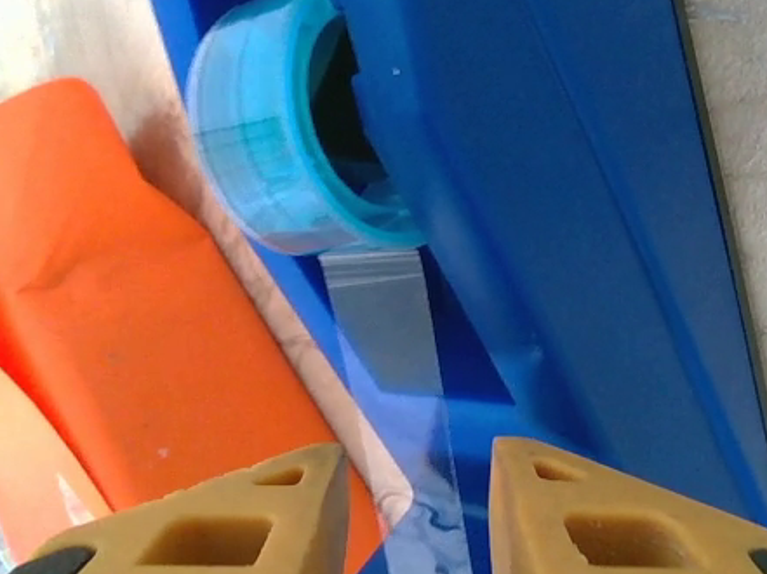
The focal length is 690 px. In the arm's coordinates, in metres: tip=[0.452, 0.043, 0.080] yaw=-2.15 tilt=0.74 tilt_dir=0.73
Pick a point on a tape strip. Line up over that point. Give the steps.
Tape strip: pixel (386, 333)
Where the gripper would land: (421, 470)
Gap right in the picture ≈ -0.005 m
Gap up in the picture ≈ 0.019 m
Picture right, in the arm's axes = (cos(yaw), sin(yaw)) = (cos(-2.15), sin(-2.15)) = (-0.547, -0.837)
Picture up, in the arm's axes = (-sin(yaw), cos(yaw)) = (0.837, -0.547)
Move = gap right × picture right + gap up × picture up = -0.005 × (-0.547, -0.837) + 0.019 × (0.837, -0.547) = (0.019, -0.006) m
Goal = tip + move = (0.452, 0.043) + (0.019, -0.006) = (0.471, 0.037) m
Distance to move = √(0.019² + (-0.006)²) = 0.01992 m
Lined up to begin with (within 0.02 m)? 0.01992 < 0.02, so yes
